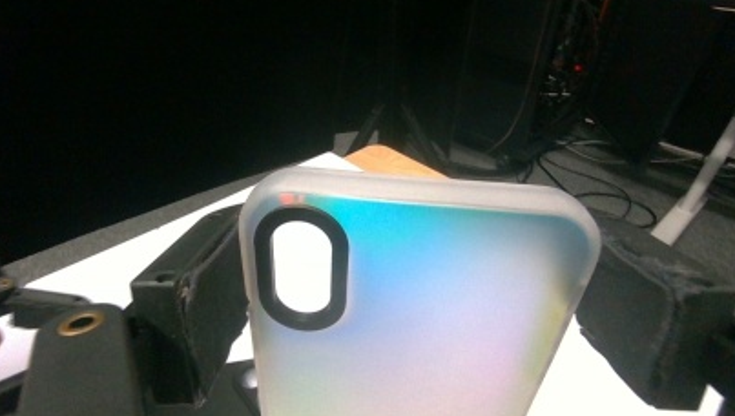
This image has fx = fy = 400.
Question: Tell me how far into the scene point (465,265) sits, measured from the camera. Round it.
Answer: 7 cm

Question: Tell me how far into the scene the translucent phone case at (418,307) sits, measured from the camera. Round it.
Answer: 8 cm

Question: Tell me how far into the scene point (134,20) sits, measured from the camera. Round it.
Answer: 89 cm

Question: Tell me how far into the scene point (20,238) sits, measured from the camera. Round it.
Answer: 93 cm

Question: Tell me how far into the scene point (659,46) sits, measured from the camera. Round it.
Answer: 137 cm

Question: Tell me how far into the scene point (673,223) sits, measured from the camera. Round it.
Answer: 136 cm

